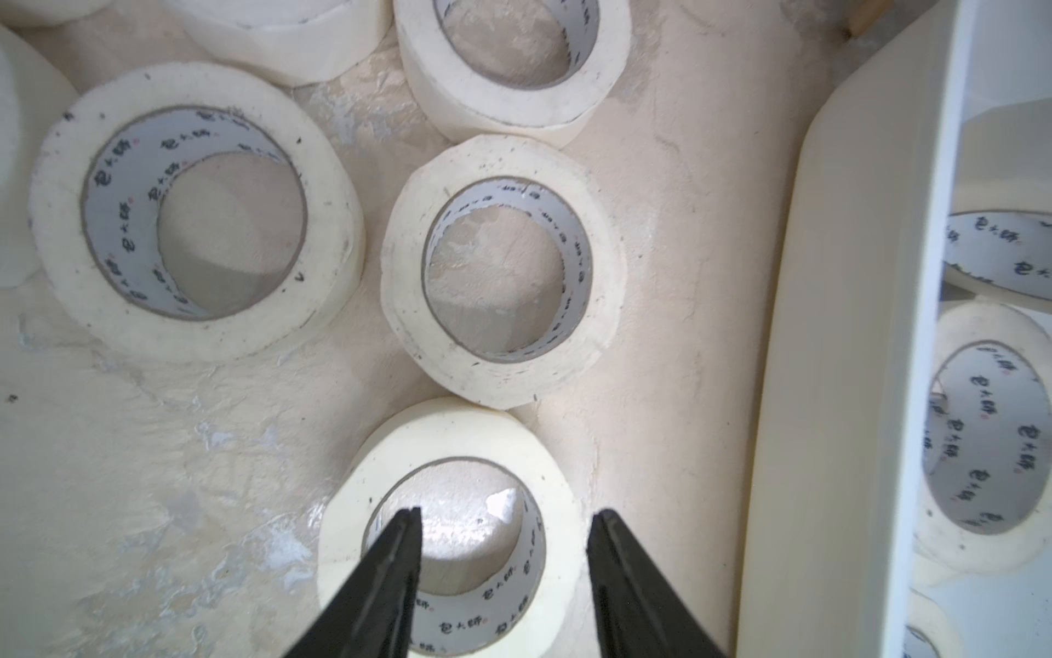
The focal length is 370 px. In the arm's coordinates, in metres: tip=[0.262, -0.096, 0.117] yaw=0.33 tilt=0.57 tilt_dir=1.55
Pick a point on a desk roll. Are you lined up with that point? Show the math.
Desk roll: pixel (455, 434)
Spot straight below the gripper: (477, 452)
Gap right in the image ≈ -0.010 m
Gap up in the image ≈ 0.009 m
Image right, in the arm's axes = (cos(yaw), sin(yaw)) = (cos(0.33), sin(0.33)) = (0.946, 0.324)
Image up, in the arm's axes = (-sin(yaw), cos(yaw)) = (-0.324, 0.946)
Move = gap right * image right + gap up * image up = -0.010 * (0.946, 0.324) + 0.009 * (-0.324, 0.946) = (-0.012, 0.005) m
Goal = tip + move = (0.262, -0.096) + (-0.012, 0.005) = (0.250, -0.091) m
Distance to move = sqrt((-0.012)^2 + 0.005^2) = 0.013 m
Lined up (within 0.02 m)? 0.013 < 0.02, so yes
